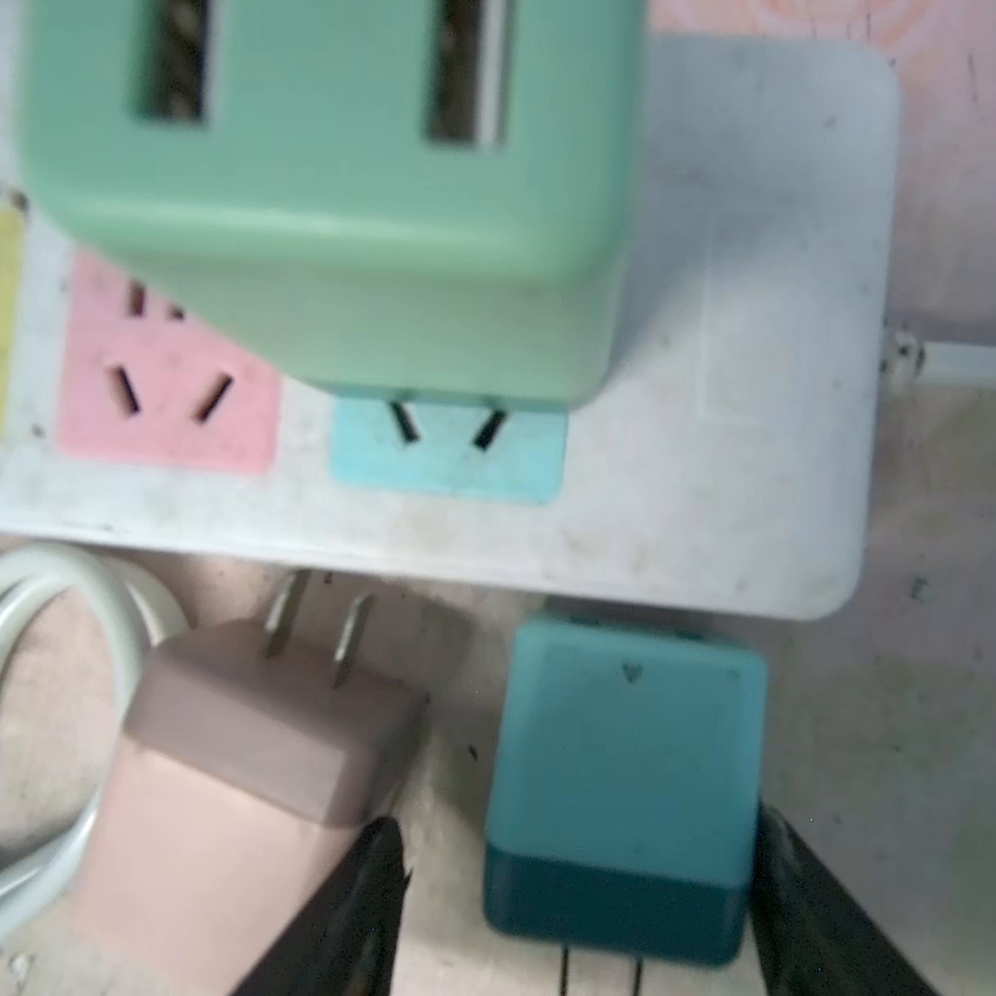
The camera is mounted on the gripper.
Is it correct to say that the teal plug @ (x=623, y=777) sits farther from the camera than the green plug @ (x=344, y=217)?
A: yes
B: no
Answer:
A
With focus locked on the pink plug @ (x=240, y=758), does the green plug @ (x=344, y=217) sit in front of the focus or behind the focus?
A: behind the focus
B: in front of the focus
Answer:
B
To shift a zoomed-in viewing window from the green plug @ (x=344, y=217) over to the teal plug @ (x=623, y=777), would the window move left or right?
A: left
B: right
Answer:
B
If the photo were rotated 180 degrees, which side of the teal plug @ (x=623, y=777) would the pink plug @ (x=240, y=758) be on, right or left?
A: left
B: right
Answer:
B
To set a cup down as far from the green plug @ (x=344, y=217) as possible, which side of the image should it go on, left or right?
A: left
B: right
Answer:
B
If this photo were flipped upside down, would the teal plug @ (x=623, y=777) appear above the green plug @ (x=344, y=217)?
A: no
B: yes
Answer:
B
